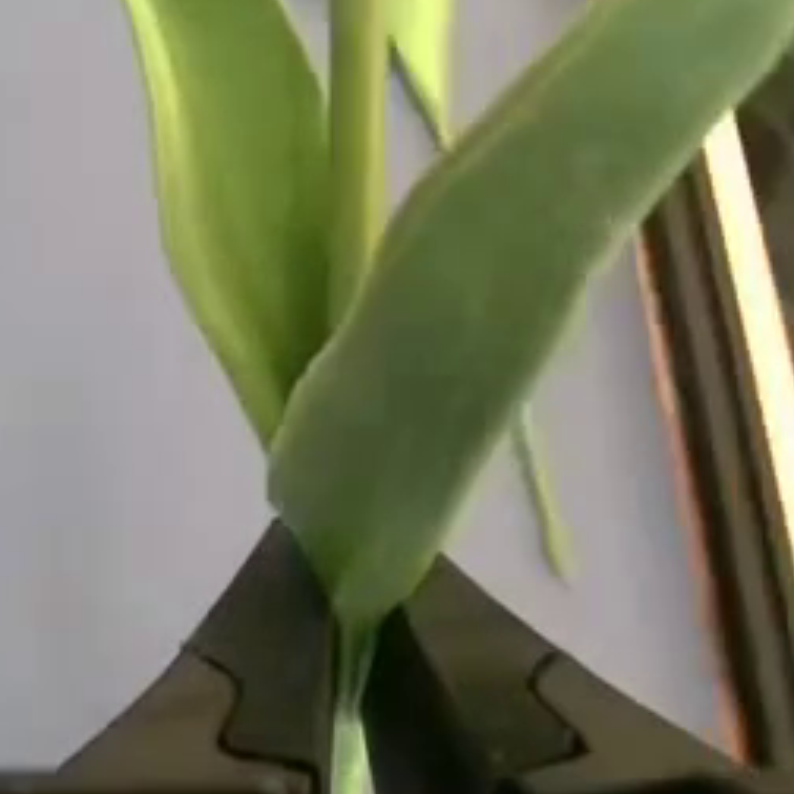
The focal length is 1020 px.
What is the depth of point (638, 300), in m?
0.366
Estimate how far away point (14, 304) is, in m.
0.345
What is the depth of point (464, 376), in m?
0.084
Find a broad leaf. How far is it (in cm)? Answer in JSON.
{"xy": [237, 99], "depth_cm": 10.0}
